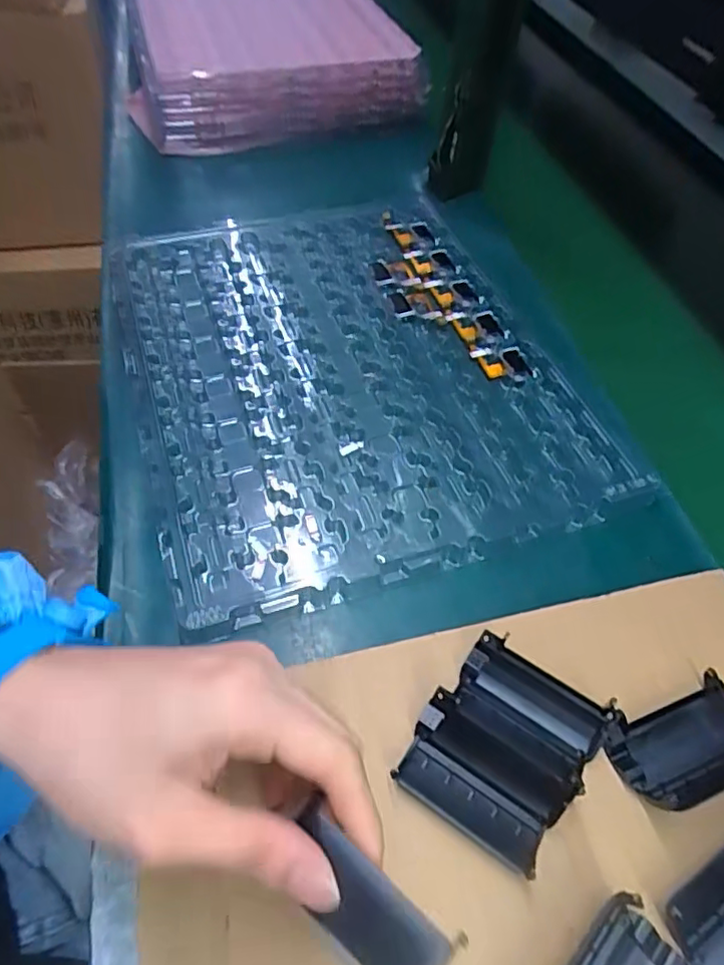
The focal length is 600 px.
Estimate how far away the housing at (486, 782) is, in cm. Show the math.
Edges: (418, 719), (557, 821)
Actual size: about 7.7 cm
Size in the image = sqrt((557 - 418)^2 + (821 - 719)^2) = 172 px
Depth = focal length * actual size / size in the image = 600 * 7.7 / 172 = 26.9 cm
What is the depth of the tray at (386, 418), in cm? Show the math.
Edges: (166, 578), (651, 468)
Actual size: about 37.3 cm
Size in the image = sqrt((651 - 166)^2 + (578 - 468)^2) = 497 px
Depth = focal length * actual size / size in the image = 600 * 37.3 / 497 = 45.0 cm
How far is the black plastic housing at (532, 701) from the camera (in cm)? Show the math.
Edges: (471, 649), (601, 748)
Actual size: about 7.9 cm
Size in the image = sqrt((601 - 471)^2 + (748 - 649)^2) = 163 px
Depth = focal length * actual size / size in the image = 600 * 7.9 / 163 = 29.1 cm
